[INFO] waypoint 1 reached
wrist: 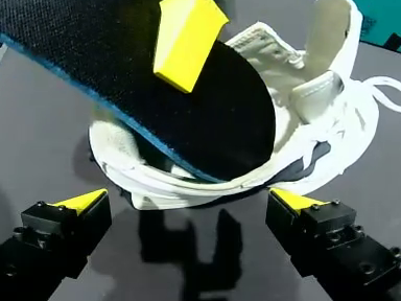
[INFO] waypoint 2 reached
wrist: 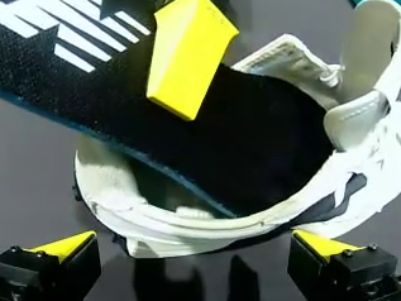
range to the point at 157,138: 8.1 cm
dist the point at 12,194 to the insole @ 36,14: 21.9 cm
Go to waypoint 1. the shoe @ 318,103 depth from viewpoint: 9.9 cm
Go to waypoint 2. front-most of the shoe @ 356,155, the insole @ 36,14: The insole
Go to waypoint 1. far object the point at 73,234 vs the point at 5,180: The point at 5,180
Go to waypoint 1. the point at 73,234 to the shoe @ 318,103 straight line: 12.6 cm
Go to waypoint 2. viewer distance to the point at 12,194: 20.6 cm
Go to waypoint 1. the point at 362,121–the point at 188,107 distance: 18.9 cm
